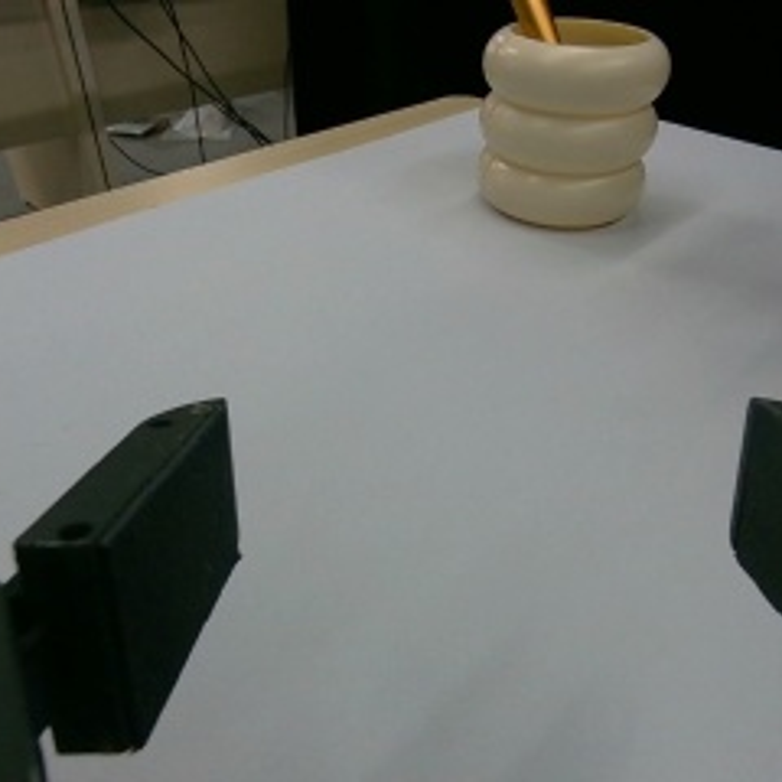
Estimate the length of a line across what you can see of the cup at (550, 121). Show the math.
True size ≈ 10.0 cm
Opposite edges: (480, 117), (655, 128)
Apparent size = √((655 - 480)² + (128 - 117)²) = 175 px
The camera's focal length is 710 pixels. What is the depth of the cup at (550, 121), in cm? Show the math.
Distance from the camera = focal length × true size / apparent size = 710 × 10.0 / 175 = 40.6 cm
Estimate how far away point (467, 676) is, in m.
0.193
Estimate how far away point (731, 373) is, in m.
0.316
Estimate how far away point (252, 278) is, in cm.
36.4
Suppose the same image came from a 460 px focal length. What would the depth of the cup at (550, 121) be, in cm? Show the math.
Distance from the camera = focal length × true size / apparent size = 460 × 10.0 / 175 = 26.3 cm
